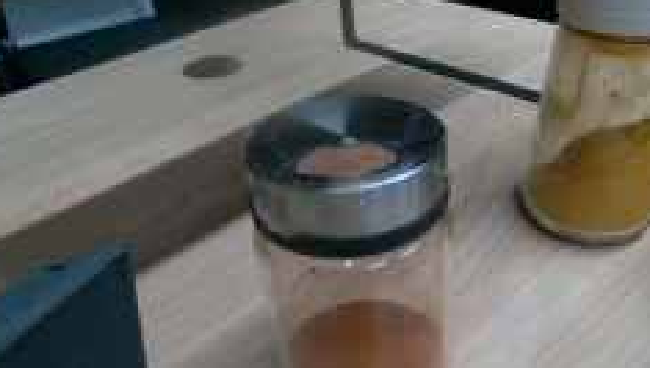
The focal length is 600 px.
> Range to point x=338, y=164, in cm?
16.2 cm
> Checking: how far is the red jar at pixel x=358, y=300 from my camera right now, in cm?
16.9 cm
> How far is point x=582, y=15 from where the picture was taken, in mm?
245 mm
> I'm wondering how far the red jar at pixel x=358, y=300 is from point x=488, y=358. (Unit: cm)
9.5 cm
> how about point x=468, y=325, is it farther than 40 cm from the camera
no
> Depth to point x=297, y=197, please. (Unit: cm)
15.7 cm
